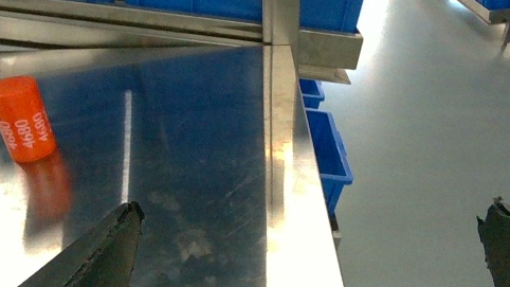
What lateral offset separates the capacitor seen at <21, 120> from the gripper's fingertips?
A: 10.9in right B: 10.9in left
B
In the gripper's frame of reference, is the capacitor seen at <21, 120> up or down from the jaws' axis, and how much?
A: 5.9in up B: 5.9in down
B
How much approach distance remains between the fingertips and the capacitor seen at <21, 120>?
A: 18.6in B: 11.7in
B
